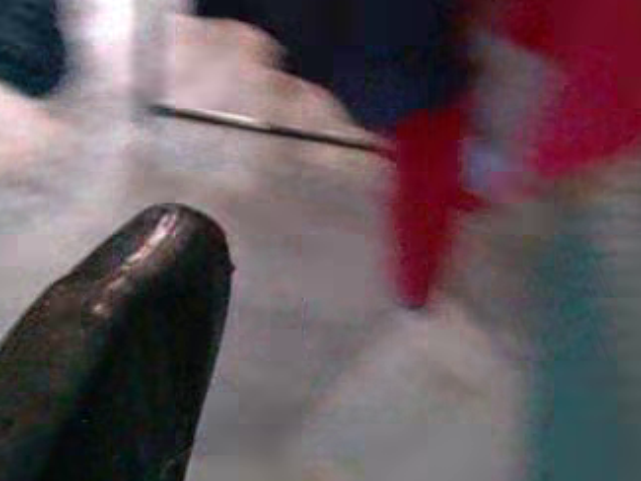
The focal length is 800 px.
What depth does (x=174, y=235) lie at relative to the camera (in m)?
0.091

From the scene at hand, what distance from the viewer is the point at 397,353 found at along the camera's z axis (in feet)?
3.237

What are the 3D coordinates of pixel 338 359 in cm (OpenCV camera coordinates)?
(2.4, 14.3, 98.2)

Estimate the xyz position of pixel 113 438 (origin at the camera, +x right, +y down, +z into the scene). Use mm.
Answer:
(-17, 17, 72)

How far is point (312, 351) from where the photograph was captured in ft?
3.257

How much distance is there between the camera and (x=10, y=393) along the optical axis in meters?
0.067

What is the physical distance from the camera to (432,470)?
88.2 centimetres

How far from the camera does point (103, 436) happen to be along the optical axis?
7.1 centimetres

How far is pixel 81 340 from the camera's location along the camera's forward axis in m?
0.072

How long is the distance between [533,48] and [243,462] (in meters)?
0.579

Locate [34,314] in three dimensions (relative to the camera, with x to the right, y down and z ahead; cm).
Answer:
(-2.6, 0.7, 7.9)

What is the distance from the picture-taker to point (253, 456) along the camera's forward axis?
90.4 cm

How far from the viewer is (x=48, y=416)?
6.5 cm
